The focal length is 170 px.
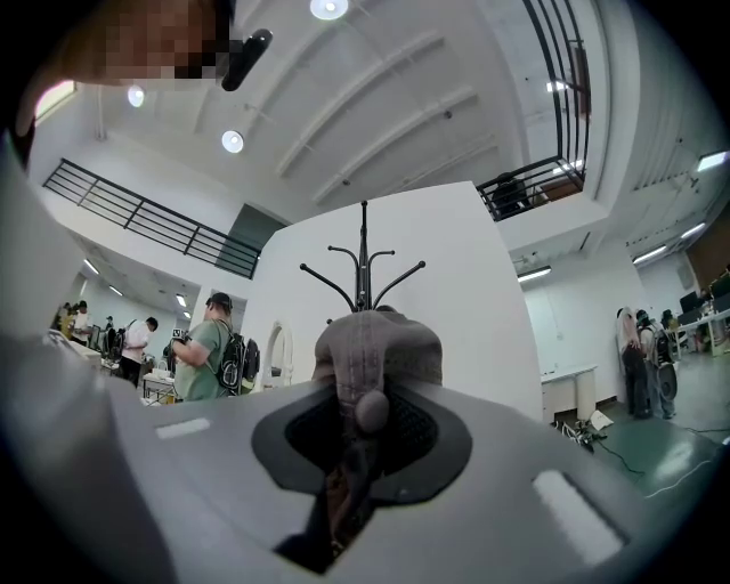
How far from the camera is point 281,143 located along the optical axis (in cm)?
358.3

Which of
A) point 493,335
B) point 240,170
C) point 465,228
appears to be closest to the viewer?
point 493,335

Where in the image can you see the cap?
(378, 348)

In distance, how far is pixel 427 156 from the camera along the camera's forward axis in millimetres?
3731

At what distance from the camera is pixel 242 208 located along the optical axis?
3.954 meters

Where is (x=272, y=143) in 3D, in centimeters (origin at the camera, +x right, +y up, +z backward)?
(-263.3, 405.3, -353.0)

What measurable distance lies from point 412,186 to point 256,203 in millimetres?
4664

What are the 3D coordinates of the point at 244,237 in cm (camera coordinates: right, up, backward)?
(-318.6, 135.2, -382.1)

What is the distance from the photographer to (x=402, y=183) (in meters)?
4.669

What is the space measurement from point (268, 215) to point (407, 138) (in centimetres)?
442.9

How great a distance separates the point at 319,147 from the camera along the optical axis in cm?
387.1

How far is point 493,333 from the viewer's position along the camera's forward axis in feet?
1.579

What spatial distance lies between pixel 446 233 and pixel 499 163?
509.1cm

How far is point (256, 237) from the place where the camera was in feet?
13.360

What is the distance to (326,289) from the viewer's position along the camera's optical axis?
123.0 cm

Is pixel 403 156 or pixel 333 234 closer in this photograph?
pixel 333 234

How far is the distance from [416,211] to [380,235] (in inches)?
10.16

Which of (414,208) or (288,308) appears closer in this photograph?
(414,208)
